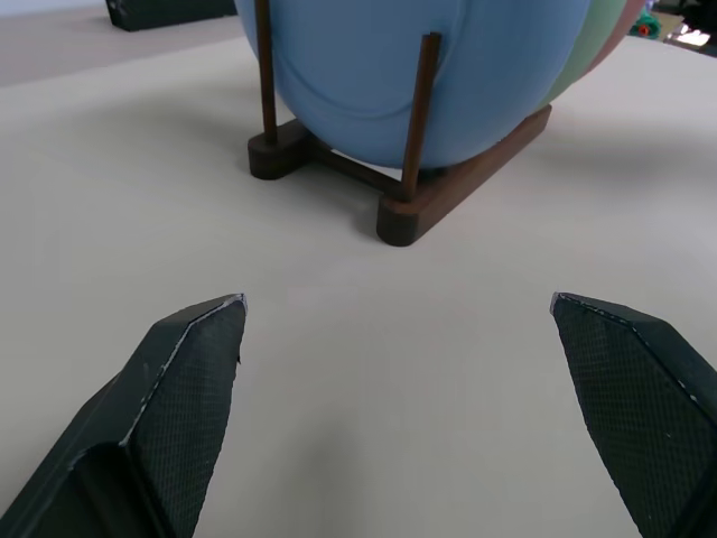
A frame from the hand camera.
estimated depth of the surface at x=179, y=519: 0.07 m
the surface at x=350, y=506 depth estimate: 0.13 m
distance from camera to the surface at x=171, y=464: 0.06 m
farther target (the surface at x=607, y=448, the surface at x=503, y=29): the surface at x=503, y=29
